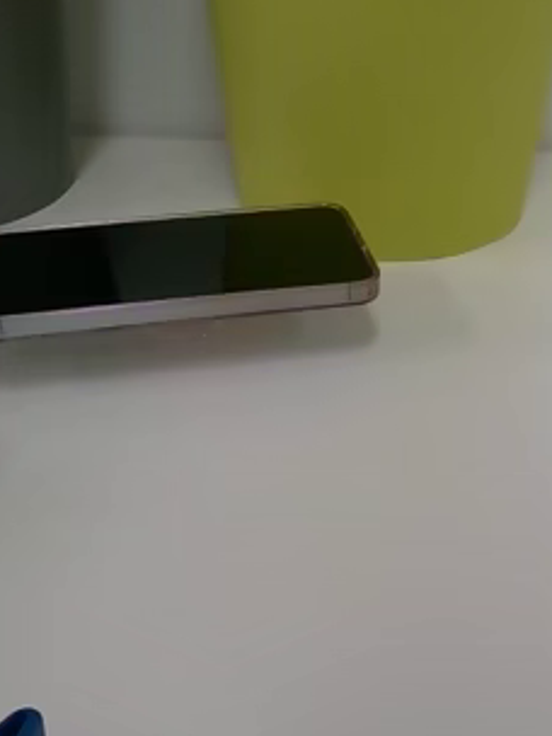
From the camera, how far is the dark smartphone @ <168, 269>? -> 15.4 inches
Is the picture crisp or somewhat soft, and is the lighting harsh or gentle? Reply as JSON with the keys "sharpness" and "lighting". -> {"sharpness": "somewhat soft", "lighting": "gentle"}
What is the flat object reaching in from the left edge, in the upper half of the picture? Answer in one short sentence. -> It is a smartphone with a dark screen.
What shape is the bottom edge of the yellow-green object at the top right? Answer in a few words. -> Curved, bowing downward
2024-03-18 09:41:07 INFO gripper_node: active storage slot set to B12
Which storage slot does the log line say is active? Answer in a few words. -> Slot B12
